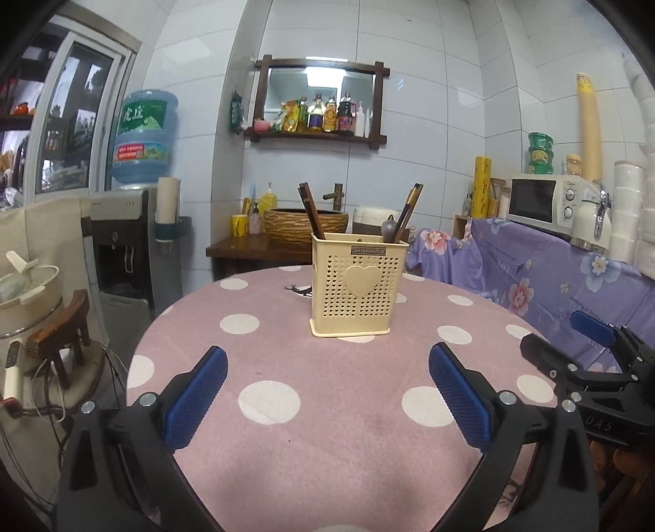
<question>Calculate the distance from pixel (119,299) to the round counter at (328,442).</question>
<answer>999 mm</answer>
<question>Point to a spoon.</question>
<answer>(389,227)</answer>
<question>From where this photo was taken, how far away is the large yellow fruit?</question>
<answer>The camera can't see the large yellow fruit from here.</answer>
